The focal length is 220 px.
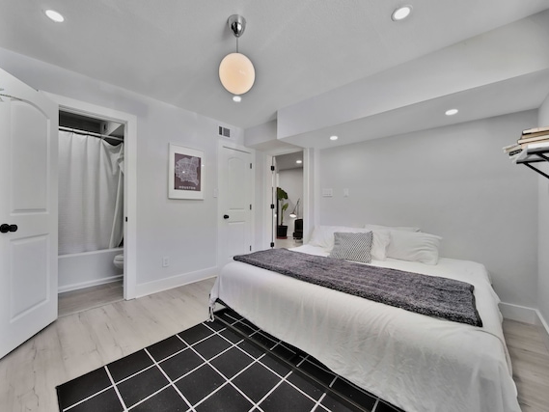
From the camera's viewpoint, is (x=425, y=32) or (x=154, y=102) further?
(x=154, y=102)

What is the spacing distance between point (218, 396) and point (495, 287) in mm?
2805

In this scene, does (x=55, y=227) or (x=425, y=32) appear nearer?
(x=425, y=32)

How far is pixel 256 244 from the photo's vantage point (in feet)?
14.2

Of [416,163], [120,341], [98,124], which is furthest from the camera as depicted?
[98,124]

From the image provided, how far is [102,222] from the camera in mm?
3414

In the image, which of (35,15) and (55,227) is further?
(55,227)

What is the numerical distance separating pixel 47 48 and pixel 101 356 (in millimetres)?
2596

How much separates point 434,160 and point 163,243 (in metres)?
3.54

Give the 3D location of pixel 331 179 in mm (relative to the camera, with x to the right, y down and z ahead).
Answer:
(893, -408, 3540)

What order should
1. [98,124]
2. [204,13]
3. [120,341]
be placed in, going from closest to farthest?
[204,13], [120,341], [98,124]

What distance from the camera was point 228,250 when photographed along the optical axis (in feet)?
12.6

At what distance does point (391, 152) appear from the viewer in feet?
9.73

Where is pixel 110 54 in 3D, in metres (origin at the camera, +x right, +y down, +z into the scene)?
(-1.47, -1.36, 2.01)

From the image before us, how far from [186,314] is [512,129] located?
380cm

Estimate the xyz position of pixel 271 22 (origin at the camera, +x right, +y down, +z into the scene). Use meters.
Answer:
(-0.02, -1.34, 1.65)

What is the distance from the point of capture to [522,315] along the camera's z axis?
2184mm

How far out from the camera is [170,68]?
2.23 meters

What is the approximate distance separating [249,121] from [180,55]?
1668 millimetres

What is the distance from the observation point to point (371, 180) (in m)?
3.13

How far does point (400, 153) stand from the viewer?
2888 mm

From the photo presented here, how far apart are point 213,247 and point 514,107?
3.90 metres

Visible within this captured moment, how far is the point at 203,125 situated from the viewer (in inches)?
135
